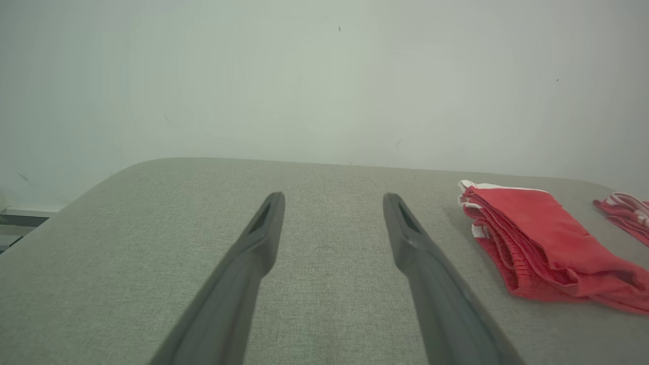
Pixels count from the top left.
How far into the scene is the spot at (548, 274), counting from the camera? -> 20.6 cm
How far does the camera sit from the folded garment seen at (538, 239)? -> 22.1 cm
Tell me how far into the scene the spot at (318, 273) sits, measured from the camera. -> 23.9 cm
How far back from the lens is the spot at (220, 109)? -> 59.3 cm
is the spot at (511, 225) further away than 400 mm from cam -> no
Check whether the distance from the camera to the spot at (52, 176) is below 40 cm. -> no
